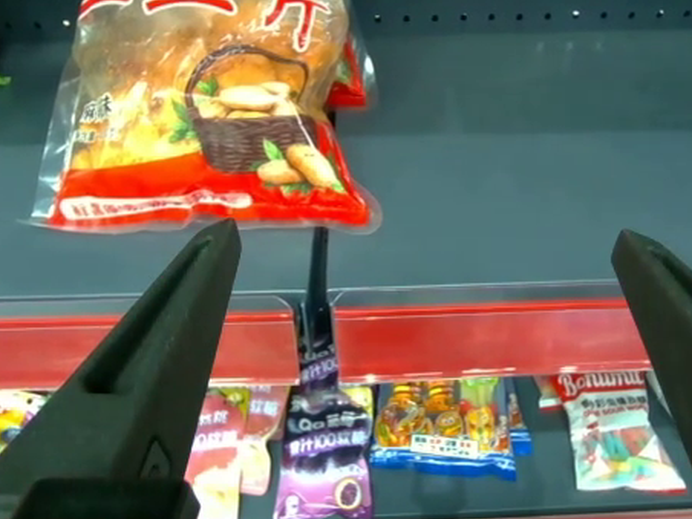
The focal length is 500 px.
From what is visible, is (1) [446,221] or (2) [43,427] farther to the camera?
(1) [446,221]

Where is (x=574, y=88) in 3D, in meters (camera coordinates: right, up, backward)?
(0.172, 0.129, -0.359)

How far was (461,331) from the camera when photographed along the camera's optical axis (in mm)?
235

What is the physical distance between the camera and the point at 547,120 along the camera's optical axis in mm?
334

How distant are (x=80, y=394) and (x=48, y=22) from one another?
0.480 metres

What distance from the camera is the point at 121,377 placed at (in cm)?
8.5

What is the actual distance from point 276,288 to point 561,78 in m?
0.278

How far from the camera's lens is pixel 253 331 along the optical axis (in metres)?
0.244

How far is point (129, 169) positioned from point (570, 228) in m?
0.243

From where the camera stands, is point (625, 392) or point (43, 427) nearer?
point (43, 427)

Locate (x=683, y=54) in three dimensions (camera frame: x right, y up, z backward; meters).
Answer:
(0.278, 0.170, -0.383)

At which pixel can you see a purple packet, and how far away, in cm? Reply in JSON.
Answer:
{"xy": [319, 463], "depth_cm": 58.5}

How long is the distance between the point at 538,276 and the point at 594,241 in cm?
4.4

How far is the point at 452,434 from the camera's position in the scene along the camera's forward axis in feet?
1.844

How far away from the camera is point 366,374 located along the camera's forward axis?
0.810ft

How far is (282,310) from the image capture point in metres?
0.243

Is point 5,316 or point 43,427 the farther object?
point 5,316

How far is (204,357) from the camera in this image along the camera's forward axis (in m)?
0.105
